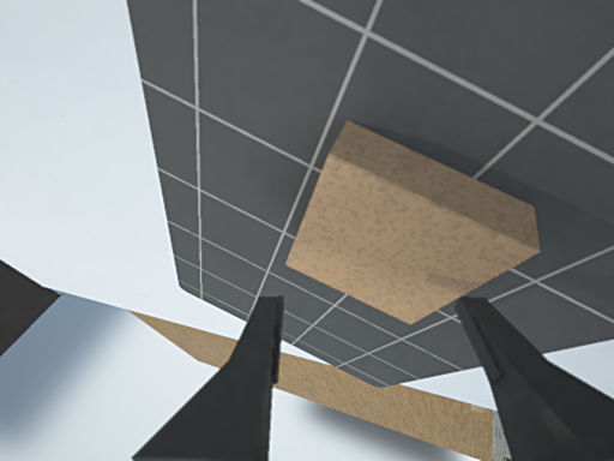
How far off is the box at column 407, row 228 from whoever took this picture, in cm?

10.5 cm.

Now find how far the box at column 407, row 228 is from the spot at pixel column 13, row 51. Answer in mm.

202 mm.

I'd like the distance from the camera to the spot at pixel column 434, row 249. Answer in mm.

108 mm.

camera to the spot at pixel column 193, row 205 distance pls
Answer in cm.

19.0 cm.

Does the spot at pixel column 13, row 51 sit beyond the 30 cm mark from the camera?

No.

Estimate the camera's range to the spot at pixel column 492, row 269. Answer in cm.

10.5 cm.

